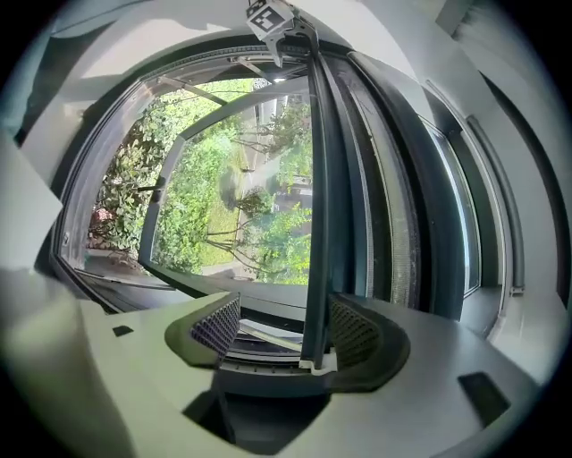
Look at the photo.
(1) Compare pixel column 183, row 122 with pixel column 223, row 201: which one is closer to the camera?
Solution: pixel column 223, row 201
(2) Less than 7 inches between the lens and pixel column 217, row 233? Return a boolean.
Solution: false
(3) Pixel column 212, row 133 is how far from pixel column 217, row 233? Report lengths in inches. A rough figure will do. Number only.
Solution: 19
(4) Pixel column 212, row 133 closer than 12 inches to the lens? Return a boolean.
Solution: false
